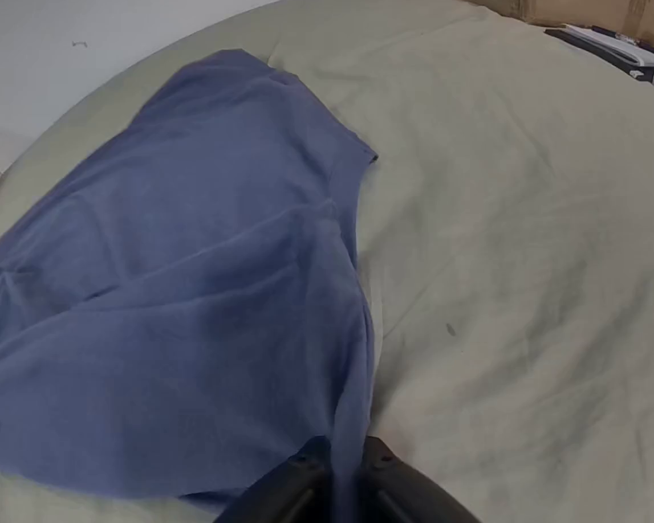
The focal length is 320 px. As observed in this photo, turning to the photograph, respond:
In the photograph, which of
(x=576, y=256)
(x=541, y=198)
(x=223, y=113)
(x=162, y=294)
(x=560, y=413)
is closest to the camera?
(x=560, y=413)

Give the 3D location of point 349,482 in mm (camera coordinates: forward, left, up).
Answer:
(77, -6, -62)

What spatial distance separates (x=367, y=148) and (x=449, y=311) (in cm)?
12.3

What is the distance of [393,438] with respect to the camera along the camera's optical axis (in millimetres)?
112

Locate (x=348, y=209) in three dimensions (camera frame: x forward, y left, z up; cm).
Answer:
(18.4, -1.2, 3.0)

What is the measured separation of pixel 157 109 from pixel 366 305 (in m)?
0.34

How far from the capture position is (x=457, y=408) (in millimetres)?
112

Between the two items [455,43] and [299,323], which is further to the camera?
[455,43]

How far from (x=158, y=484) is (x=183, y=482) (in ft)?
0.06

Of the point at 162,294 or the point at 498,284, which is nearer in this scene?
the point at 498,284

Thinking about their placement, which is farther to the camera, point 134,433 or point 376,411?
point 134,433

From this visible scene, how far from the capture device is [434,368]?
12.4 centimetres

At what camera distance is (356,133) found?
22.3cm

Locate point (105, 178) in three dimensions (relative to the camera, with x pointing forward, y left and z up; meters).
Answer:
(0.287, 0.232, 0.095)

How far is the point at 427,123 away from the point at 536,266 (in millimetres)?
131

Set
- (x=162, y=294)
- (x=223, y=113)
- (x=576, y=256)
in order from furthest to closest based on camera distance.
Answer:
(x=223, y=113) > (x=162, y=294) > (x=576, y=256)

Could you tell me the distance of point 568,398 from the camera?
102mm

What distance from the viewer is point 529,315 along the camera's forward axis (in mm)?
126

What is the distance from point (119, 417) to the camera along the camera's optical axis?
149 mm

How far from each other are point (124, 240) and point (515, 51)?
43.4cm

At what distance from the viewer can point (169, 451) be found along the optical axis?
5.32 inches

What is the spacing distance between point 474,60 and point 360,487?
0.36 metres

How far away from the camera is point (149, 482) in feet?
0.42
